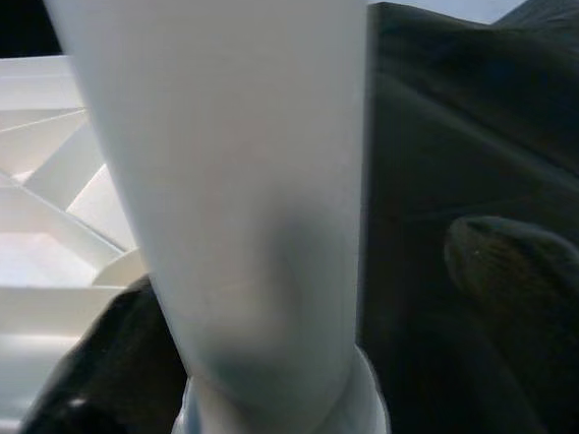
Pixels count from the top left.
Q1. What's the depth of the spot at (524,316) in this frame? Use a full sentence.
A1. The range from the camera to the spot at (524,316) is 7cm.

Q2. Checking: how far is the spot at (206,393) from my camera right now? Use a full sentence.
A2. The camera is separated from the spot at (206,393) by 7cm.

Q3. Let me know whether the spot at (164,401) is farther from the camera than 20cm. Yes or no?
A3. No.

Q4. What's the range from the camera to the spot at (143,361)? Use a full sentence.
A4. Measured from the camera, the spot at (143,361) is 7cm away.

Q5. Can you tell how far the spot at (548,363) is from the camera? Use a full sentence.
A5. The distance between the lens and the spot at (548,363) is 7cm.

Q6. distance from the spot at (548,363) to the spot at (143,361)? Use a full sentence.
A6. The direct distance between the spot at (548,363) and the spot at (143,361) works out to 7cm.

